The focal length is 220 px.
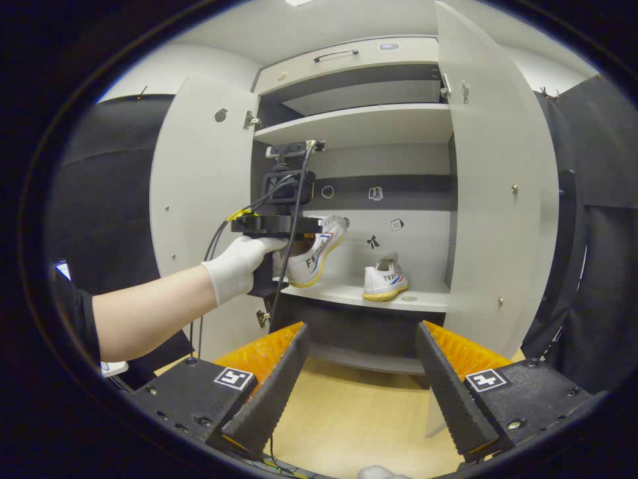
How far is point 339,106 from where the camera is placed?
59.0cm

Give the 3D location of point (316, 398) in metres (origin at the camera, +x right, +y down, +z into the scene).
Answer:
(-0.039, 0.474, 0.418)

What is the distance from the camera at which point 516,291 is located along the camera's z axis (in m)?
0.10

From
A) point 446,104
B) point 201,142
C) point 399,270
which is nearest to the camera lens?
point 446,104

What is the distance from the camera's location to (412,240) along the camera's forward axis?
1.959 feet

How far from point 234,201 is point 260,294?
0.29 metres

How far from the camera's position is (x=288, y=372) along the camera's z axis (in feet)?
0.32

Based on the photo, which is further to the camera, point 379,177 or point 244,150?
point 379,177

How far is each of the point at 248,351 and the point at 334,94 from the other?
688 millimetres

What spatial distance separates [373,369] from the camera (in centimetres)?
40.3

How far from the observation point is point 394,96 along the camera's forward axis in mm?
487

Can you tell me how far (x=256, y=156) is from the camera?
1.692 ft

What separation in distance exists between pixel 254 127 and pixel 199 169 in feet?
0.72

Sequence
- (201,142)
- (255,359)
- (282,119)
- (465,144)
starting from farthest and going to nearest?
(282,119)
(201,142)
(465,144)
(255,359)

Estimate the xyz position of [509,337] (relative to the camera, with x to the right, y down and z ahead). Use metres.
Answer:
(0.130, 0.081, 0.089)

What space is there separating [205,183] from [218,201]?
57 millimetres

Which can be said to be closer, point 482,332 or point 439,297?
point 482,332

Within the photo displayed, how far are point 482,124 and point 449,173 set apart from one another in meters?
0.43

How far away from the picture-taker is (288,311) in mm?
640

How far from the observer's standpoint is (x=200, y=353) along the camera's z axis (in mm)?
341

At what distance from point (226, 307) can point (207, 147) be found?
39.6 centimetres

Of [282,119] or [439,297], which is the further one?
[282,119]

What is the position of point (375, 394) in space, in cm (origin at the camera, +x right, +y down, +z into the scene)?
(12.3, 46.9, 41.0)
